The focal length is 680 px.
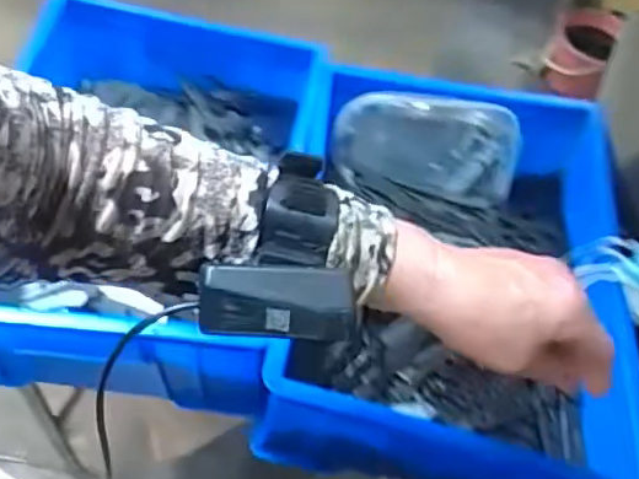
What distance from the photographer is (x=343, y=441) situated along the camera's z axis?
1.821 feet

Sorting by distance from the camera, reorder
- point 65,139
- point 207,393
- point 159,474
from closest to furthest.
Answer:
point 65,139, point 207,393, point 159,474

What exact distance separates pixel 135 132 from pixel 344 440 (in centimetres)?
33.8

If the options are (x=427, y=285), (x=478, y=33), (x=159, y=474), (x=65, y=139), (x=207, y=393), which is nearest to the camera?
(x=65, y=139)

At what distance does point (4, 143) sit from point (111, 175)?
5.1 centimetres

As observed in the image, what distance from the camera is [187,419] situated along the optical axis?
1100 mm

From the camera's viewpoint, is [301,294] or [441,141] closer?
[301,294]

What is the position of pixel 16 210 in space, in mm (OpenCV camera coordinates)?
(-126, -12, 284)

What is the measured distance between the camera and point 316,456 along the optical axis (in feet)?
1.911

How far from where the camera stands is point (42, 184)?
0.285m

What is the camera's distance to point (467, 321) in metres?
0.350

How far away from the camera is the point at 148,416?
1090 millimetres

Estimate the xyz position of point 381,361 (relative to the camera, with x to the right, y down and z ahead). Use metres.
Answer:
(0.057, 0.113, 0.629)

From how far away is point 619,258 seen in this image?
1.977 ft

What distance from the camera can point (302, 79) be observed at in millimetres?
783

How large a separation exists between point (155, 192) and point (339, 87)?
494 mm

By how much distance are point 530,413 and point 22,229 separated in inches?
18.65

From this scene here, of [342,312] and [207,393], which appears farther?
[207,393]

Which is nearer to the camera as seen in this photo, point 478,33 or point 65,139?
point 65,139

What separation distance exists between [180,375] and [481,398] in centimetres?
26.9

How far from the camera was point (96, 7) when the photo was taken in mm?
762

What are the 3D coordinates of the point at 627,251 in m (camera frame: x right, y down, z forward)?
(0.272, 0.011, 0.603)

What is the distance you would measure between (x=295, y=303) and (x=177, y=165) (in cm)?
8.3
